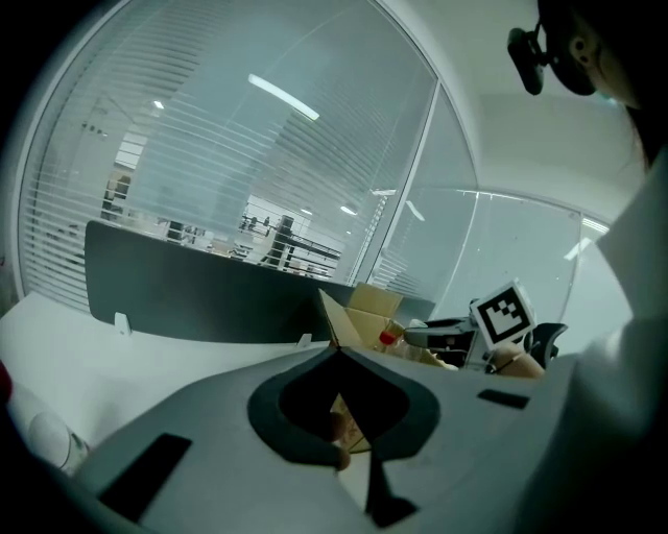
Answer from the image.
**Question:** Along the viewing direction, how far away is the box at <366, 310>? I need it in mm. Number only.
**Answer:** 477

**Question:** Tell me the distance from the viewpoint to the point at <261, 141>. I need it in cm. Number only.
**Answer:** 31.6

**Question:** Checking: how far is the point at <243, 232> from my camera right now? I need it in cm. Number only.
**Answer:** 38.0

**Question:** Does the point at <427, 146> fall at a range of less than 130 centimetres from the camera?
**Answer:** yep

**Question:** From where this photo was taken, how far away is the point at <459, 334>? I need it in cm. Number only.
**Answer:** 17.4

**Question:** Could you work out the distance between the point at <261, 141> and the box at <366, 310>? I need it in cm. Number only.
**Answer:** 56.4

